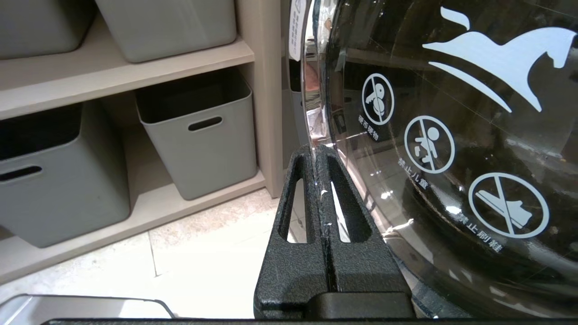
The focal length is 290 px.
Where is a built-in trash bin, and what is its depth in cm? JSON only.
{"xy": [203, 160], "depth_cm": 75.0}
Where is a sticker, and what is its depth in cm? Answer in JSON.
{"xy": [424, 152], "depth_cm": 25.4}
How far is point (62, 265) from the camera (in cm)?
74.5
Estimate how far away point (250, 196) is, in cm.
90.9
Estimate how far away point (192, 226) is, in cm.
83.2
